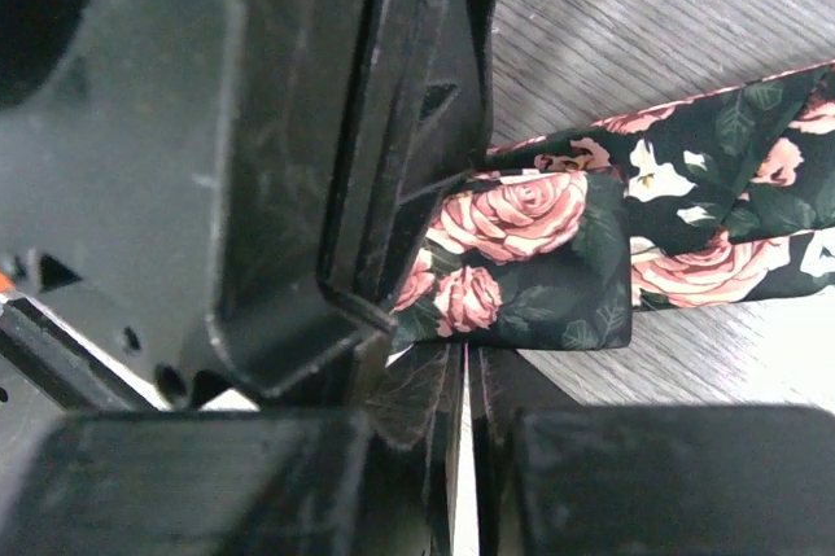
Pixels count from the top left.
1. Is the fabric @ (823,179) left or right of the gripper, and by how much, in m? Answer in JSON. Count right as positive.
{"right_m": 0.072}
